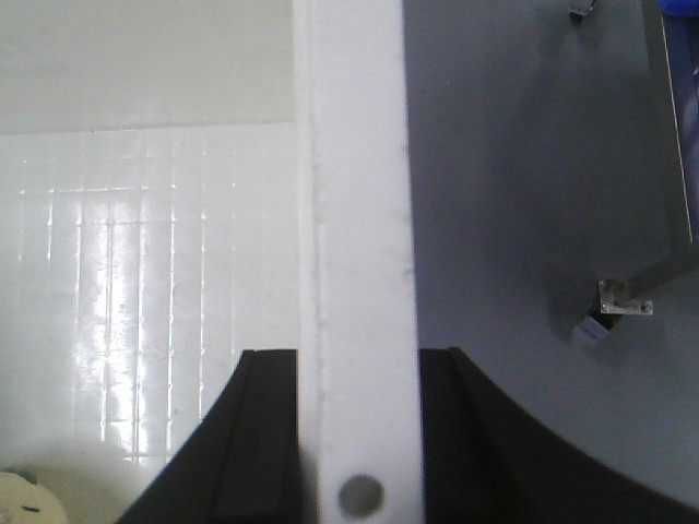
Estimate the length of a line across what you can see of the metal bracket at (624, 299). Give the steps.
Real size: about 6.6 cm
Endpoints: (624, 315), (626, 281)
Size in pixels = sqrt((626 - 624)^2 + (315 - 281)^2) = 34 px
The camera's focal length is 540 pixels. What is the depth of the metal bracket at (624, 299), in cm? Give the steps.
Distance = focal length * real size / size in pixels = 540 * 6.6 / 34 = 104.8 cm
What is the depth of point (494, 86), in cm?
127.4
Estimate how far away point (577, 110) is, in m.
1.248
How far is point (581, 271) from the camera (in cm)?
118.8
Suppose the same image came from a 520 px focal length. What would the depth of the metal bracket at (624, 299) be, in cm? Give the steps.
Distance = focal length * real size / size in pixels = 520 * 6.6 / 34 = 100.9 cm
